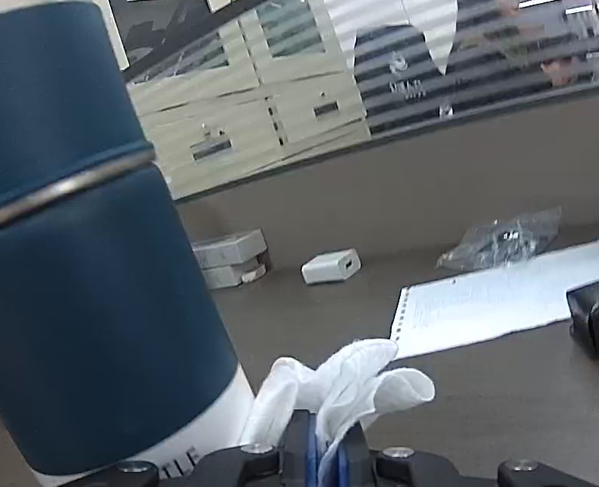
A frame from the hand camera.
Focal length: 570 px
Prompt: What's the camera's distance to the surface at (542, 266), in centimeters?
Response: approximately 43.8 cm

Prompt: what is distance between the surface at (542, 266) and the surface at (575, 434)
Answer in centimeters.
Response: approximately 23.1 cm

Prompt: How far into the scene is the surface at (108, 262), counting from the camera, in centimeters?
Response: approximately 11.2 cm

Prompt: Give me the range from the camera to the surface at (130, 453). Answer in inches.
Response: approximately 4.5 in

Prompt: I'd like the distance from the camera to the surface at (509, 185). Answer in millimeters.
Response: approximately 532 mm

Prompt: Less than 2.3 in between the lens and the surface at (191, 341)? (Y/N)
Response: N

